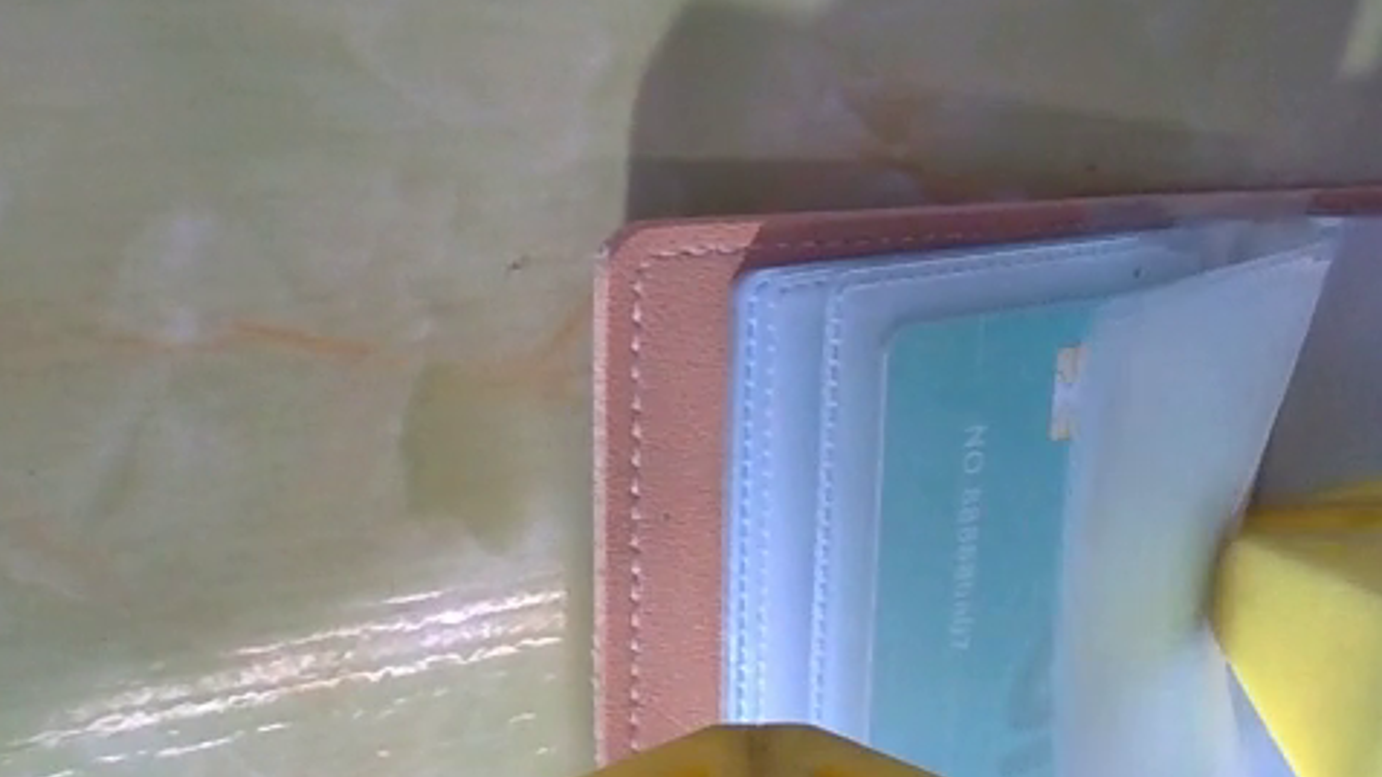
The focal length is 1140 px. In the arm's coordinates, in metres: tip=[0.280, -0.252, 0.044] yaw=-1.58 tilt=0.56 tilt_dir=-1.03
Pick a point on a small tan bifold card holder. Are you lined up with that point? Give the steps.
Small tan bifold card holder: at (664, 273)
Going straight down, the gripper lands at: (627, 580)
Gap right in the image ≈ 0.004 m
Gap up in the image ≈ 0.033 m
Image right, in the arm's axes = (cos(yaw), sin(yaw)) = (cos(-1.58), sin(-1.58)) = (-0.009, -1.000)
Image up, in the arm's axes = (-sin(yaw), cos(yaw)) = (1.000, -0.009)
Move = gap right × image right + gap up × image up = 0.004 × (-0.009, -1.000) + 0.033 × (1.000, -0.009) = (0.033, -0.004) m
New position = tip + move = (0.280, -0.252) + (0.033, -0.004) = (0.313, -0.256) m
Length of the move = √(0.033² + (-0.004)²) = 0.033 m
Lined up (within 0.02 m)? 0.033 ≥ 0.02, so no
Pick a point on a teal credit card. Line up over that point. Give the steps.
Teal credit card: at (980, 387)
Going straight down, the gripper lands at: (627, 580)
Gap right in the image ≈ 0.036 m
Gap up in the image ≈ 0.020 m
Image right, in the arm's axes = (cos(yaw), sin(yaw)) = (cos(-1.58), sin(-1.58)) = (-0.009, -1.000)
Image up, in the arm's axes = (-sin(yaw), cos(yaw)) = (1.000, -0.009)
Move = gap right × image right + gap up × image up = 0.036 × (-0.009, -1.000) + 0.020 × (1.000, -0.009) = (0.020, -0.036) m
New position = tip + move = (0.280, -0.252) + (0.020, -0.036) = (0.300, -0.288) m
Length of the move = √(0.020² + (-0.036)²) = 0.041 m
Lined up before moving (within 0.02 m)? 0.041 ≥ 0.02, so no
